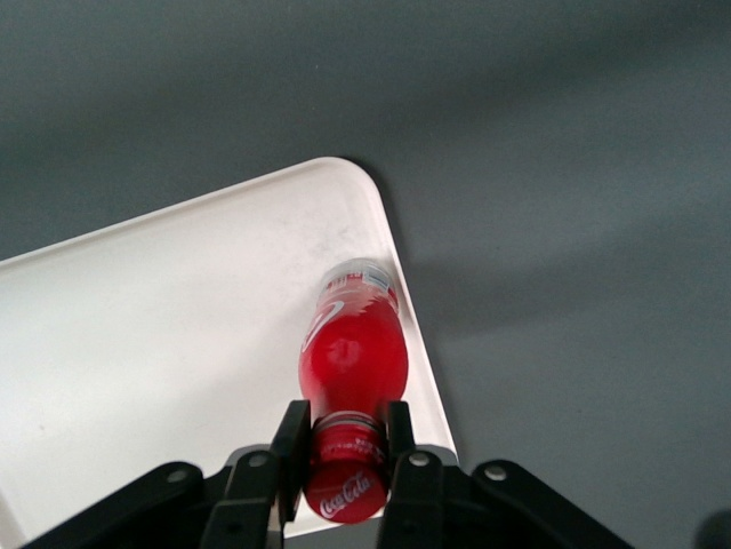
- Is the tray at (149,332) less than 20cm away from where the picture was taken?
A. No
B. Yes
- A
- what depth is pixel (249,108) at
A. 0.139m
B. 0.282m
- B
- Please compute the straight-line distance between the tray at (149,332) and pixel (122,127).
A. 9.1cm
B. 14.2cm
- B
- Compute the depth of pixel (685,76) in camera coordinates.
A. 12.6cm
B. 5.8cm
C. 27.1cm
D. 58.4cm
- C
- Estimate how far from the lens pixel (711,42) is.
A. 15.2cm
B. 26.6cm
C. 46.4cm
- B
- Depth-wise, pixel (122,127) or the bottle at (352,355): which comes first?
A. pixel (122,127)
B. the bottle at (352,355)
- B
